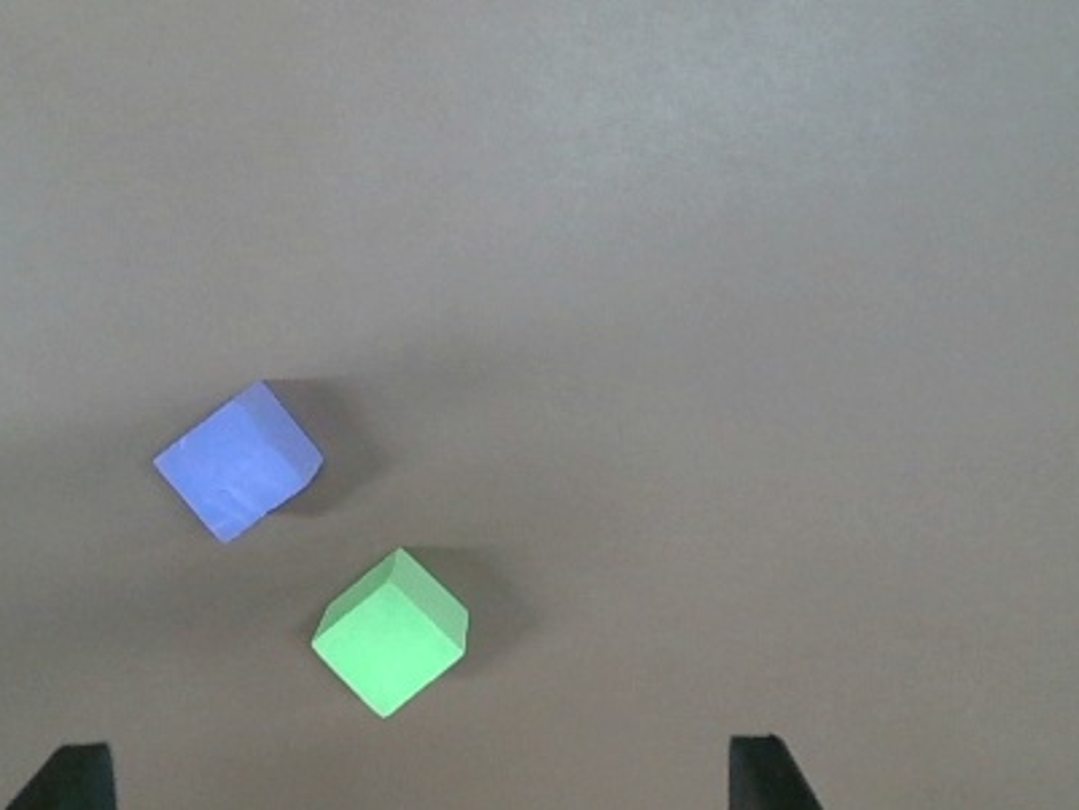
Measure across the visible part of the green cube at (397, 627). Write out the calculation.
True size ≈ 7.5 cm
Endpoints: (343, 682), (440, 585)
Size in pixels = sqrt((440 - 343)^2 + (682 - 585)^2) = 137 px
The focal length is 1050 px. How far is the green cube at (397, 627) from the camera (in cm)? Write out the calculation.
Distance from the camera = focal length * true size / size in pixels = 1050 * 7.5 / 137 = 57.5 cm
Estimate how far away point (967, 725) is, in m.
0.628
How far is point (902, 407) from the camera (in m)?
0.596
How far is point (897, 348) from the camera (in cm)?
59.0
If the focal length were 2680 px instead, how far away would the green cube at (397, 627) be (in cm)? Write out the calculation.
Distance from the camera = focal length * true size / size in pixels = 2680 * 7.5 / 137 = 146.7 cm
